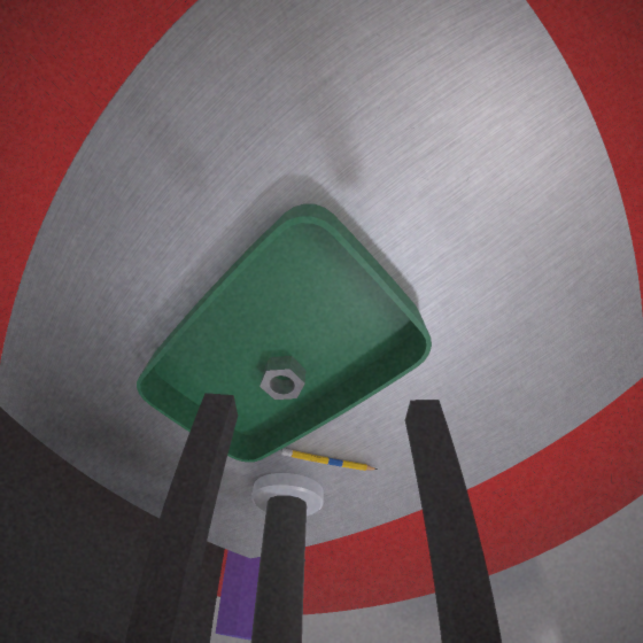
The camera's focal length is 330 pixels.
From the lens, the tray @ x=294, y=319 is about 249 millimetres away.
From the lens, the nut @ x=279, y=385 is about 275 millimetres away.
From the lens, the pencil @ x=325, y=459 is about 341 millimetres away.
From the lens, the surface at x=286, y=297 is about 239 millimetres away.
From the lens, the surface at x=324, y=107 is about 173 millimetres away.
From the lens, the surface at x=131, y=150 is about 182 millimetres away.
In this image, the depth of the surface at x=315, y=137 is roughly 183 millimetres.
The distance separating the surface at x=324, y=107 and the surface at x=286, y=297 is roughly 133 millimetres.
